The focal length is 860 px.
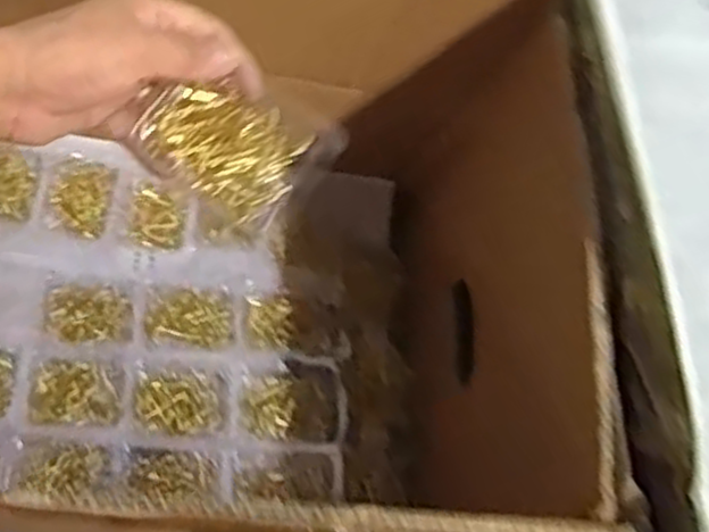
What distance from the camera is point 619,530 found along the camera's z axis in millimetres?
447

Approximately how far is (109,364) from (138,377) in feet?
0.08

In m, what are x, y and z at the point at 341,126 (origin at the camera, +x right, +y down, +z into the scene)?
(-0.017, -0.120, 0.746)

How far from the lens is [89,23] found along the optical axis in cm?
35.3

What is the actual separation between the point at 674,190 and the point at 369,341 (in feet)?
1.05

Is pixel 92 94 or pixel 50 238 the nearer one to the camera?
pixel 92 94

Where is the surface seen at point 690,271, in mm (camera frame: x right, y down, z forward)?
(157, 1, 475)

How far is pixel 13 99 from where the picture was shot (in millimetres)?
340

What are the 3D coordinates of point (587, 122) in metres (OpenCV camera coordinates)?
(0.123, -0.082, 0.522)

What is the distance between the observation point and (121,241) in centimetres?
72.4

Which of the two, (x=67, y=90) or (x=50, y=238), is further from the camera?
(x=50, y=238)

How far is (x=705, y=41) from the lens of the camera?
537 millimetres

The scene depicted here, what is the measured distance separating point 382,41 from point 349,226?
0.688 ft

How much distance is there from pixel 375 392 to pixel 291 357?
0.08 m

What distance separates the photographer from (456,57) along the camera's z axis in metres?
0.69

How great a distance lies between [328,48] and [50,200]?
280 mm

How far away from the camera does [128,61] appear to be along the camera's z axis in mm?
361

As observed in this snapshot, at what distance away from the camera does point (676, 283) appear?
0.47m

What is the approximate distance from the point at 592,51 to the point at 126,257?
1.304ft

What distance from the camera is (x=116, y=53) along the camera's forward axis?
356mm
